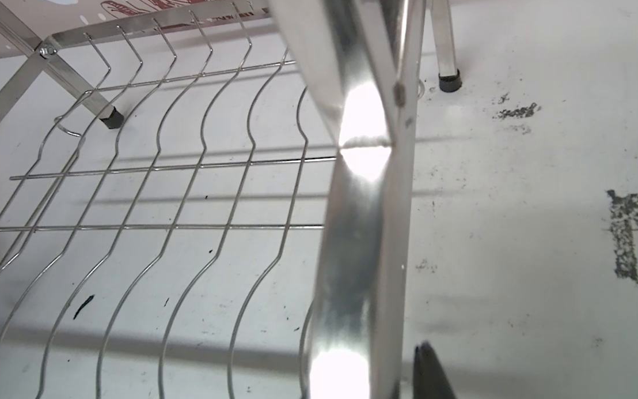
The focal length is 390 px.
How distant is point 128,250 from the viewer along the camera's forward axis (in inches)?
11.78

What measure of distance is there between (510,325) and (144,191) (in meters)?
0.27

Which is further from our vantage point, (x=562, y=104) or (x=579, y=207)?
(x=562, y=104)

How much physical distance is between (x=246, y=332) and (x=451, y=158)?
0.15 m

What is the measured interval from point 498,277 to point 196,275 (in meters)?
0.18

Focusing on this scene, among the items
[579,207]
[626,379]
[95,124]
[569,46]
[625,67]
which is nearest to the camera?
[626,379]

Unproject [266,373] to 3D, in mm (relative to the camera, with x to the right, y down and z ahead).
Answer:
(-25, 83, 222)

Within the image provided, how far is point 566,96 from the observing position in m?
0.23

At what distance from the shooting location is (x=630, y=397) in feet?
0.51

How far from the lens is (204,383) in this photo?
23.3cm

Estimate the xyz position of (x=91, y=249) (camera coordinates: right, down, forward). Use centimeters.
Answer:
(-16.0, 3.1, 31.5)

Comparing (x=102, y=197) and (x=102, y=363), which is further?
(x=102, y=197)

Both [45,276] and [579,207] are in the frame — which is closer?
[579,207]

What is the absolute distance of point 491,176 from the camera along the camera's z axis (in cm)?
22.1

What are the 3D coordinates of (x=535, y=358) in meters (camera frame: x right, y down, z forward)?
(0.100, 0.067, 0.174)

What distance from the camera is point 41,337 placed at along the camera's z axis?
0.29 m

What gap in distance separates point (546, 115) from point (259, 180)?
0.648ft

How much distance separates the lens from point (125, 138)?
0.37 meters

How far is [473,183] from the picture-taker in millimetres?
224

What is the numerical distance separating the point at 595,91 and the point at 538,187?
78 millimetres

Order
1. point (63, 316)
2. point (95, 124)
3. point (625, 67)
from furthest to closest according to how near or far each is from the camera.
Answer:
point (95, 124) > point (63, 316) > point (625, 67)

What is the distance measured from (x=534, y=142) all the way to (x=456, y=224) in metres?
0.07

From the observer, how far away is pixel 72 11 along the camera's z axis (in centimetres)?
53.2
